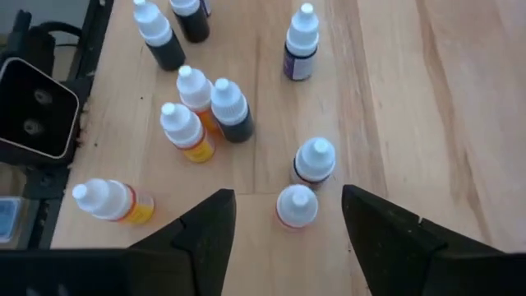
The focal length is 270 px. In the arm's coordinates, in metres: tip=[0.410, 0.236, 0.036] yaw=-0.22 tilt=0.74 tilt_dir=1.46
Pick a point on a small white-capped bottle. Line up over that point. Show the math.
Small white-capped bottle: pixel (315, 159)
Going straight down, the gripper lands at: (290, 194)
Offset right in the image: about 0.011 m
Offset up in the image: about 0.014 m
Image right, in the arm's axes = (cos(yaw), sin(yaw)) = (cos(-0.22), sin(-0.22)) = (0.976, -0.218)
Image up, in the arm's axes = (-sin(yaw), cos(yaw)) = (0.218, 0.976)
Move = offset right * image right + offset up * image up = 0.011 * (0.976, -0.218) + 0.014 * (0.218, 0.976) = (0.014, 0.011) m
New position = tip + move = (0.410, 0.236) + (0.014, 0.011) = (0.424, 0.247) m
Length of the move = sqrt(0.014^2 + 0.011^2) = 0.018 m
Already lined up (within 0.02 m)? 0.018 < 0.02, so yes
